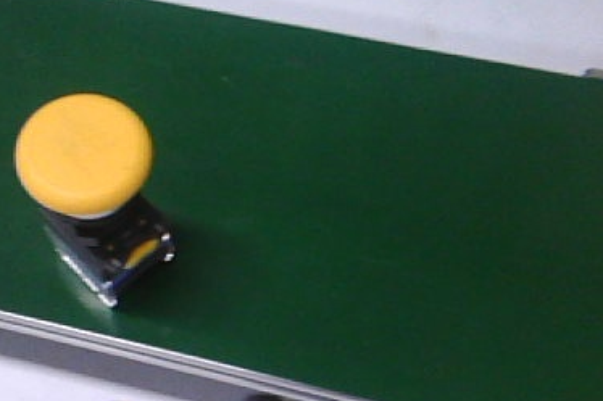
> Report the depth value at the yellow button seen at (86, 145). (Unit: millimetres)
It's about 212 millimetres away.
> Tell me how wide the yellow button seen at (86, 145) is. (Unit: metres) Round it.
Just about 0.04 metres.
